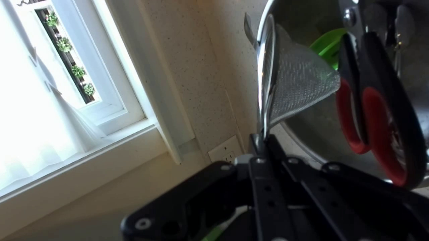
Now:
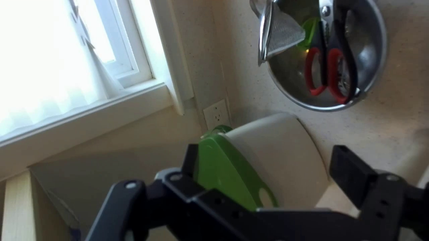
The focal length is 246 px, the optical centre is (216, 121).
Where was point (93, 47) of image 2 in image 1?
[59, 92]
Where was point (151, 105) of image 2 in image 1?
[139, 154]
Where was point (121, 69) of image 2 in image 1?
[108, 110]
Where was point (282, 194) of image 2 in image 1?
out of view
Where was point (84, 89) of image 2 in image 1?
[57, 142]
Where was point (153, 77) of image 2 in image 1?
[145, 117]
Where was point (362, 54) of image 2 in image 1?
out of view
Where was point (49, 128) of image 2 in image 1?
[7, 198]
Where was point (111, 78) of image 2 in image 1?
[87, 125]
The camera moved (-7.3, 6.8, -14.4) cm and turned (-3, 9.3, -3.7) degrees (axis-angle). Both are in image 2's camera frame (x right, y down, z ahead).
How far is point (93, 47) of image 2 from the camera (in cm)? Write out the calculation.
Same point in image 1: (59, 92)
Lens distortion: small
Corrected for the turn = (59, 92) rotated by (3, -9.3, 3.7) degrees = (-3, 61)
Disparity in x = -3 - 93 = -96 px
Pixels from centre = -3 - 216 = -219 px
Depth = (focal length * move right - pixels from centre * move ahead) / disparity = (246 * (-7.3) - (-219) * (-14.4)) / (-96) = (-1795.8 - 3153.6) / (-96) = -4949.4 / (-96) = 51.6 cm
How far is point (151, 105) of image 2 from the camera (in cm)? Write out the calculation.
Same point in image 1: (139, 154)
Lens distortion: small
Corrected for the turn = (139, 154) rotated by (3, -9.3, 3.7) degrees = (91, 136)
Disparity in x = 91 - 151 = -60 px
Pixels from centre = 91 - 216 = -125 px
Depth = (focal length * move right - pixels from centre * move ahead) / disparity = (246 * (-7.3) - (-125) * (-14.4)) / (-60) = (-1795.8 - 1800) / (-60) = -3595.8 / (-60) = 59.9 cm
